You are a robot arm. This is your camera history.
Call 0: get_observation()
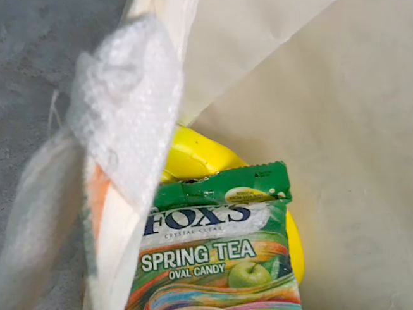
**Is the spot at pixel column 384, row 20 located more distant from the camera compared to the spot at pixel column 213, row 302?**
No.

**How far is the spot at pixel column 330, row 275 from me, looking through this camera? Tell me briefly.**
It's about 313 millimeters away.

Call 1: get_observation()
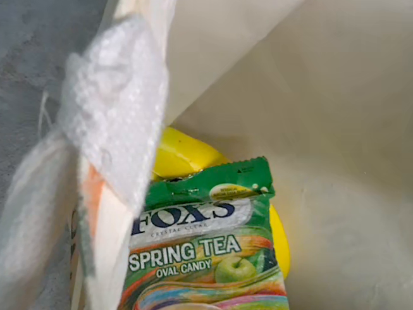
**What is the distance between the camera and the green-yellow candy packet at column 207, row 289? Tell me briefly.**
264 millimeters from the camera.

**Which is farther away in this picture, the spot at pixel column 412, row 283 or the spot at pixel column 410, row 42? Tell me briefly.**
The farther one is the spot at pixel column 412, row 283.

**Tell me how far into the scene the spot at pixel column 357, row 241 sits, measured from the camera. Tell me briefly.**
Looks like 300 millimeters.

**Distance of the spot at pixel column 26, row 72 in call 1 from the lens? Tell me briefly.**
I'd say 384 millimeters.

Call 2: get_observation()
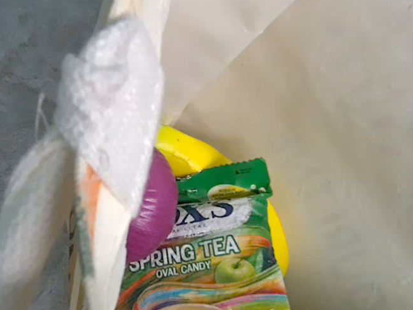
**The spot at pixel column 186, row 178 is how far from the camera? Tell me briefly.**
299 millimeters from the camera.

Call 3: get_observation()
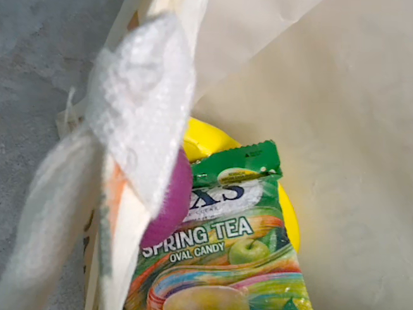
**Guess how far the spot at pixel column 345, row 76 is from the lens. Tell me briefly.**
About 256 millimeters from the camera.

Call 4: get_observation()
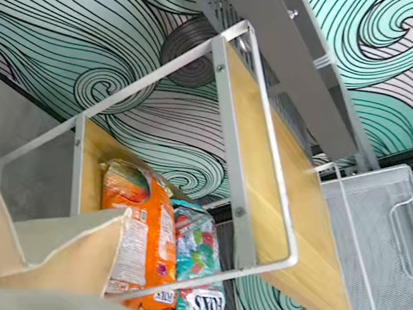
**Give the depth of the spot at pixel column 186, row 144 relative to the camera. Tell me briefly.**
Roughly 856 millimeters.

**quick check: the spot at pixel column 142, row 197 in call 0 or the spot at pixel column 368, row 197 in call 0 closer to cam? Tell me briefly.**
Closer: the spot at pixel column 142, row 197 in call 0

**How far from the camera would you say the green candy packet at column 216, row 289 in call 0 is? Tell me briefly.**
That's 264 millimeters.

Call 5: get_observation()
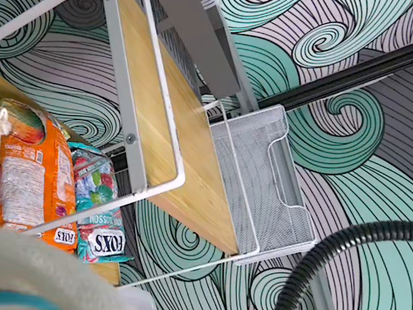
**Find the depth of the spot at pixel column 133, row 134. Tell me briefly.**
I'd estimate 303 millimeters.

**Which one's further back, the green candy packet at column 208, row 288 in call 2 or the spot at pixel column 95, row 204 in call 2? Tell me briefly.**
The green candy packet at column 208, row 288 in call 2 is farther.

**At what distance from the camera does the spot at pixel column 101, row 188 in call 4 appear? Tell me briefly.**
Looks like 445 millimeters.

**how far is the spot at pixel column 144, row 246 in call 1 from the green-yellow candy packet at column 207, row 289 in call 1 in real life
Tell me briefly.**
Around 50 millimeters, point to point.

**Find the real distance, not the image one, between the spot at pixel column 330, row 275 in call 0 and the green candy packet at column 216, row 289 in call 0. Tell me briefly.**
That's roughly 90 millimeters.

